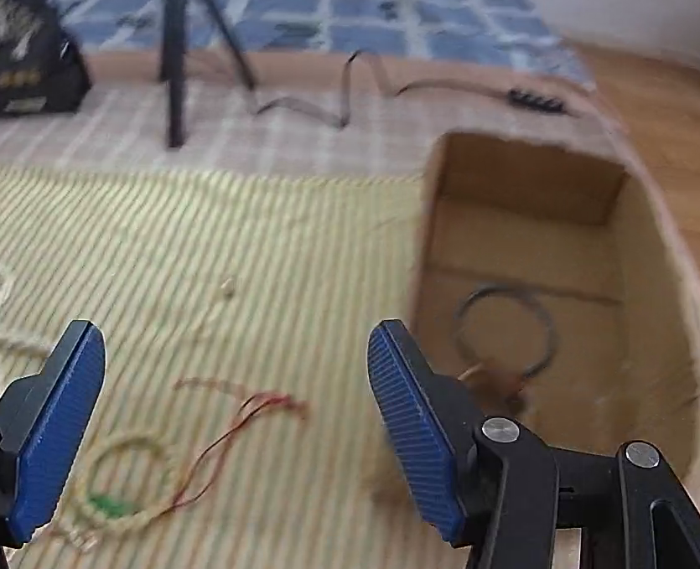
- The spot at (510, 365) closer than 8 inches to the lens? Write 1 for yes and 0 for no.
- 0
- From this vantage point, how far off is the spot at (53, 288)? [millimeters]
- Approximately 316 millimeters.
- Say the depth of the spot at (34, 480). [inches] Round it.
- About 3 inches.
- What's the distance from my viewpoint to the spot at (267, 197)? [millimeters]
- The camera is 397 millimeters from the spot at (267, 197).
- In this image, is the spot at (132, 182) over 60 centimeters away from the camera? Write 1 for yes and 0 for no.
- 0
